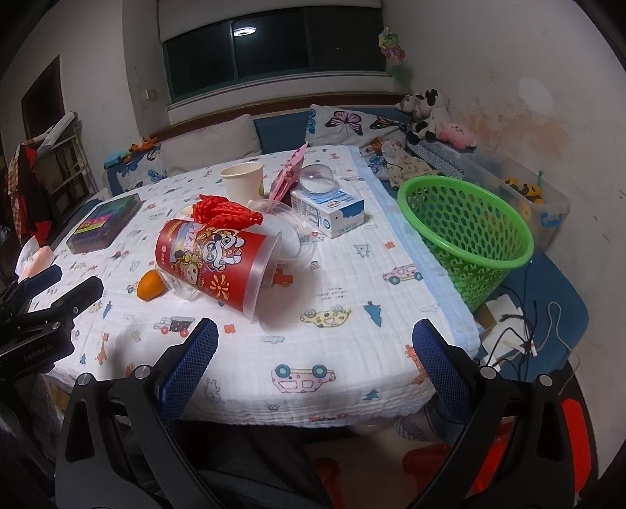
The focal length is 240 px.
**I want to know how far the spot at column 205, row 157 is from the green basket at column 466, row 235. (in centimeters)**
approx 128.1 centimeters

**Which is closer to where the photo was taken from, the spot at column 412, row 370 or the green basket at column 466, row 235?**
The spot at column 412, row 370, it seems.

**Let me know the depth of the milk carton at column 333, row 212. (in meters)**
0.310 meters, roughly.

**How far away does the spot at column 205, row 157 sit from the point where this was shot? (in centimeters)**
Somewhere near 117.3 centimeters.

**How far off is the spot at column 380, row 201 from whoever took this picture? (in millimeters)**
I'd say 400 millimeters.

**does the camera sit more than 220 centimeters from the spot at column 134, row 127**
Nope.

